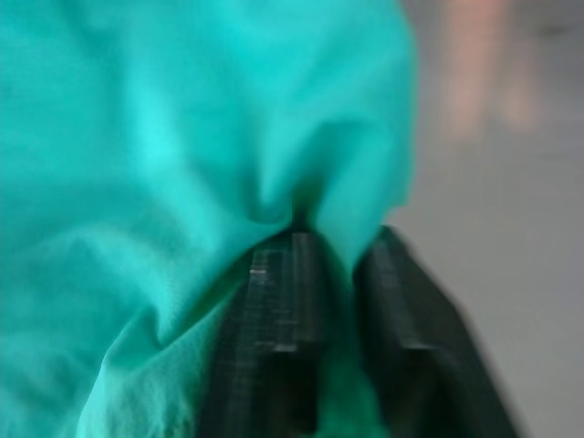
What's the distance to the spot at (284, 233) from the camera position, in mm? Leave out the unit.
78
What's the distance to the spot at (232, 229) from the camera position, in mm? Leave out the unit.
80
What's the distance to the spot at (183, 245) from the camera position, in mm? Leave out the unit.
85
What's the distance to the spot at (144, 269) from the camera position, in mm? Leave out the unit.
88
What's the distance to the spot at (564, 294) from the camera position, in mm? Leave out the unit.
118
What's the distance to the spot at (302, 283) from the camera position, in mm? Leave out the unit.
66
